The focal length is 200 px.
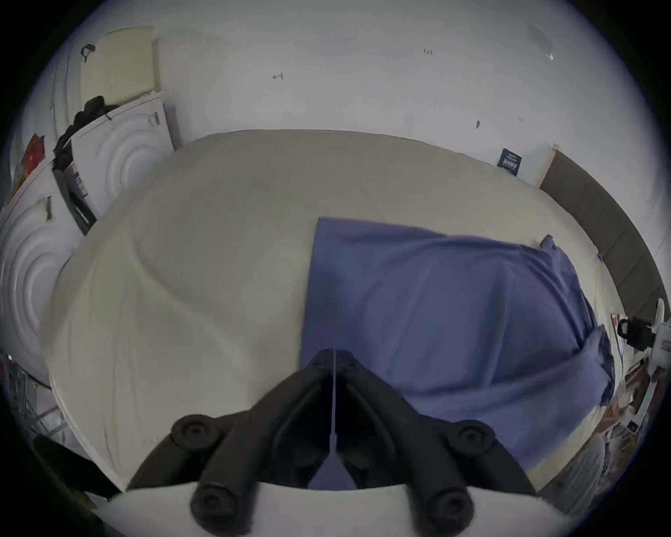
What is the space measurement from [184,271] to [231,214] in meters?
0.12

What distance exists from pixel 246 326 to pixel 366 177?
0.36 m

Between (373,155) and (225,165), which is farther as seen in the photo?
(373,155)

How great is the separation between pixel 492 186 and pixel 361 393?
0.74 meters

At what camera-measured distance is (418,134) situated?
757 mm

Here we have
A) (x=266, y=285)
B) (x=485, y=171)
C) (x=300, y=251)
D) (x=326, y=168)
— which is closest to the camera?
(x=266, y=285)

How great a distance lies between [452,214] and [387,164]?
23.4 centimetres

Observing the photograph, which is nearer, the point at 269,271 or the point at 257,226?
the point at 269,271

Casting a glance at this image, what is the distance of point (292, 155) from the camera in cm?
46.5

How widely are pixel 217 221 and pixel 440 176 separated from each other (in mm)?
538

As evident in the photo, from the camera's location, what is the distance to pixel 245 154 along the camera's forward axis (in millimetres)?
486

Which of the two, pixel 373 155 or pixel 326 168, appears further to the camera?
pixel 373 155

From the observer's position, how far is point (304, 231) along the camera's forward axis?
0.879ft

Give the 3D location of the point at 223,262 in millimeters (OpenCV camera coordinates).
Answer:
(-143, -9, 226)

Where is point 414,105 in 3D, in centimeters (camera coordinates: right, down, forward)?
(35.3, -74.3, 65.0)

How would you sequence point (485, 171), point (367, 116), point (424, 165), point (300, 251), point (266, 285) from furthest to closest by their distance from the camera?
point (367, 116), point (485, 171), point (424, 165), point (300, 251), point (266, 285)

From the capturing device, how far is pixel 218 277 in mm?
211

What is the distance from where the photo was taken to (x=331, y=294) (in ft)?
0.66

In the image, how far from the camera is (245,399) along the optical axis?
137 millimetres

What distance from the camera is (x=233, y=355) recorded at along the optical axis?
160 mm

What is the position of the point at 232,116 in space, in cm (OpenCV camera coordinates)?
(-51.6, -75.9, 70.2)

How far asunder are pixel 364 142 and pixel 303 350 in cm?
69.0

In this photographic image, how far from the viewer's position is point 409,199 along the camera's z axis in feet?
1.14
